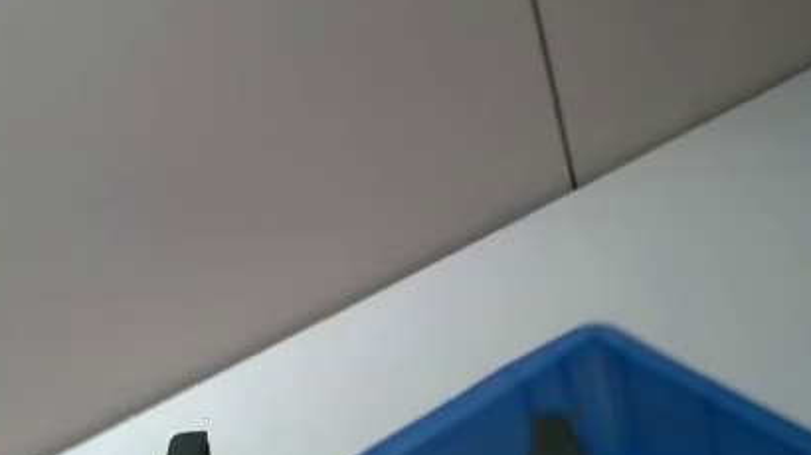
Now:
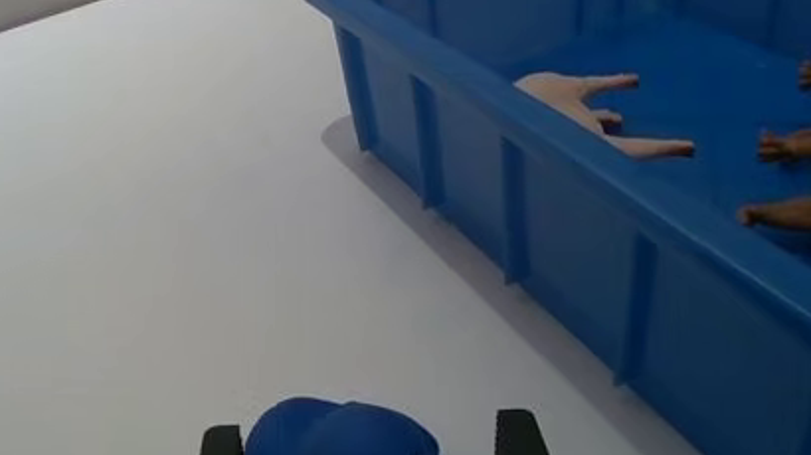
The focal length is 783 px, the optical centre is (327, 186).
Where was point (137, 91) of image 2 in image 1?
out of view
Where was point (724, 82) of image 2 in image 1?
out of view
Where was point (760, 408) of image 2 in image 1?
out of view
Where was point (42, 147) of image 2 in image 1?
out of view
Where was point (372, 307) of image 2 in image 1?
out of view
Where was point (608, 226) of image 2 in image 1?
out of view
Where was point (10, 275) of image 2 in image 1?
out of view
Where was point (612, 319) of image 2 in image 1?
out of view
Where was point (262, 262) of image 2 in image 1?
out of view
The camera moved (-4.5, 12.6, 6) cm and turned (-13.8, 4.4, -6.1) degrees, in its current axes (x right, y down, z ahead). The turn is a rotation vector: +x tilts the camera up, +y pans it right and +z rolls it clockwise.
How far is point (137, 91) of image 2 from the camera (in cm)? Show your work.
Match in image 1: out of view, so can't triangulate
Estimated depth: about 37.0 cm
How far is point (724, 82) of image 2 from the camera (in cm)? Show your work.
Match in image 1: out of view, so can't triangulate
Estimated depth: about 29.7 cm
